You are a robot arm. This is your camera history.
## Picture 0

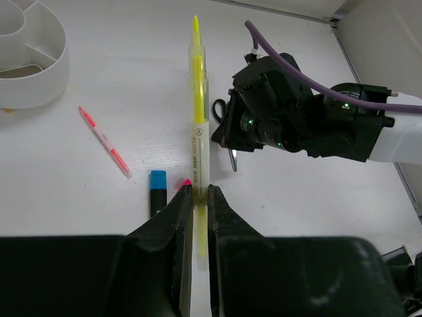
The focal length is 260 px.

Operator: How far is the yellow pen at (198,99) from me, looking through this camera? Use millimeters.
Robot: Around 119 mm.
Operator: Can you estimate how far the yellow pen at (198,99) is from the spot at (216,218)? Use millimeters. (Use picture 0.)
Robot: Around 56 mm.
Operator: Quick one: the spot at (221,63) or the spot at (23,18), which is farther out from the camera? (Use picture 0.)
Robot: The spot at (221,63).
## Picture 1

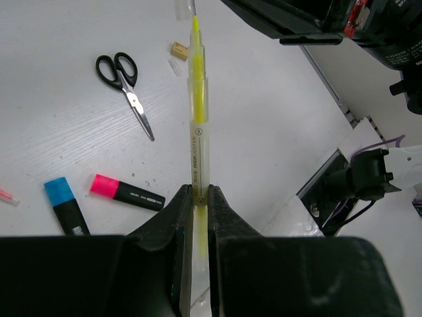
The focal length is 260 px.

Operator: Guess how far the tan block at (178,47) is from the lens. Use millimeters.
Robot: Around 481 mm.
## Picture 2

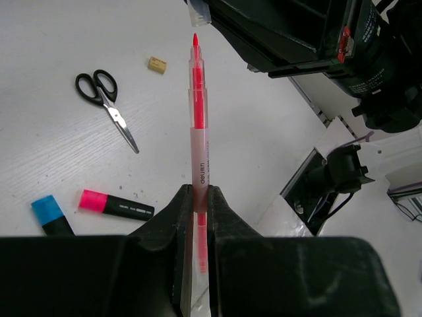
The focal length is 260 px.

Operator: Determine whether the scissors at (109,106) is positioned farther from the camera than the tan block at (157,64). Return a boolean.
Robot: False
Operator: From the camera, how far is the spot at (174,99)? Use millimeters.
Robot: Around 502 mm.
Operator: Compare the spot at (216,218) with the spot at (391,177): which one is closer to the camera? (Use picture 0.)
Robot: The spot at (216,218).
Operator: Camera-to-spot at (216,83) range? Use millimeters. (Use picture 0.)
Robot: Around 561 mm.
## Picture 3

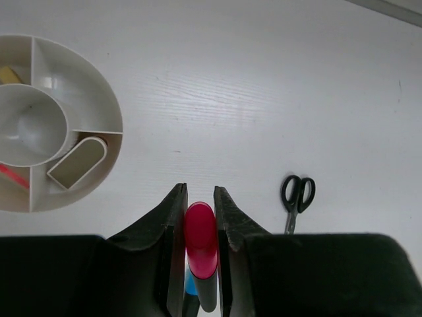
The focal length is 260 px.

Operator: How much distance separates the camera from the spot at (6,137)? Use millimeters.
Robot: Around 245 mm.
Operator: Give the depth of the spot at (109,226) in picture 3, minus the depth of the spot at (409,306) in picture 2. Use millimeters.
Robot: -301 mm.
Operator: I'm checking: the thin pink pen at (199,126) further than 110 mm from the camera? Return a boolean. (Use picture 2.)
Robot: True
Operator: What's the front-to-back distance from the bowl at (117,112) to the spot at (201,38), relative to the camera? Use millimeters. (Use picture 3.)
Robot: Around 113 mm.
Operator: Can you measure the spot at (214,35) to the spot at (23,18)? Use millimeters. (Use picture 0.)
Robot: Around 397 mm.
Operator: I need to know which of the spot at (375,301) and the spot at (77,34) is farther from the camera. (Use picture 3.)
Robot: The spot at (77,34).
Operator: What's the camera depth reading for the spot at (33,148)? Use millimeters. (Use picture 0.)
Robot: Around 380 mm.
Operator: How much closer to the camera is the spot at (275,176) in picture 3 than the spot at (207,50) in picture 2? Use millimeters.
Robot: 187 mm.
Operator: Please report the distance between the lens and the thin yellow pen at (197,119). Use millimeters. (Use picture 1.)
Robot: Around 122 mm.
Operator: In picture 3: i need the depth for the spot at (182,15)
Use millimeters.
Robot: Around 340 mm.
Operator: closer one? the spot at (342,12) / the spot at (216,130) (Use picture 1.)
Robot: The spot at (342,12).
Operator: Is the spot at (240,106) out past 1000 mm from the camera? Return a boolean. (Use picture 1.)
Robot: False
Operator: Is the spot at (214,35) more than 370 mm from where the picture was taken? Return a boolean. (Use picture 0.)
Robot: True
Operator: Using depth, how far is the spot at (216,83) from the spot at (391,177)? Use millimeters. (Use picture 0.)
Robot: Around 534 mm.
